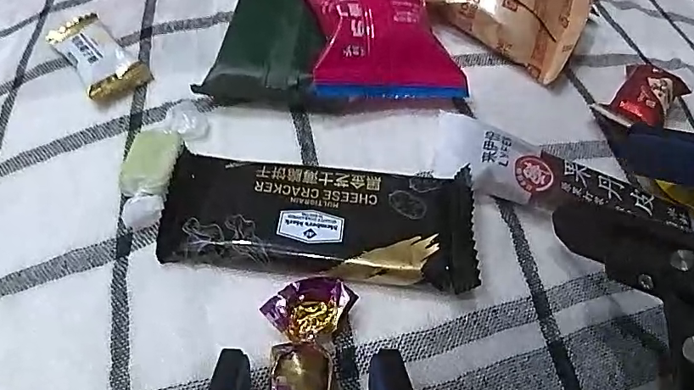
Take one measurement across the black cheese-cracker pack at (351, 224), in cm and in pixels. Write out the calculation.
Actual span ≈ 9.0 cm
Edge pixels: (165, 211), (473, 233)
Span in the image = sqrt((473 - 165)^2 + (233 - 211)^2) = 309 px
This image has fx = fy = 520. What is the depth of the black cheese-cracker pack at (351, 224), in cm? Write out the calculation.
Distance from the camera = focal length * actual span / span in the image = 520 * 9.0 / 309 = 15.1 cm
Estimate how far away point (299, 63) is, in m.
0.184
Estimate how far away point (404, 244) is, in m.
0.145
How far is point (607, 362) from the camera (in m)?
0.136
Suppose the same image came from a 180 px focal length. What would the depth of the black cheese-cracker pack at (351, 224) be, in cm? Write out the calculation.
Distance from the camera = focal length * actual span / span in the image = 180 * 9.0 / 309 = 5.2 cm
